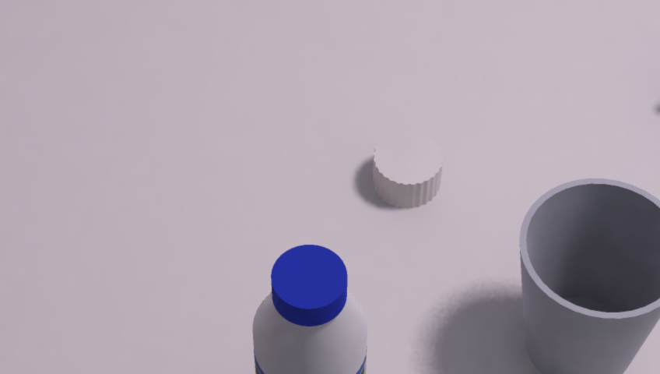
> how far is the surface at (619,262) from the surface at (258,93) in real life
221 millimeters
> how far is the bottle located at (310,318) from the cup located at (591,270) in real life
184 millimeters
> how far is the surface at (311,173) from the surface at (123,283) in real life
114 millimeters
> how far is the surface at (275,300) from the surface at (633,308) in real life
202 millimeters
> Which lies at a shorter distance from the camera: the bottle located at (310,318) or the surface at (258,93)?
the bottle located at (310,318)
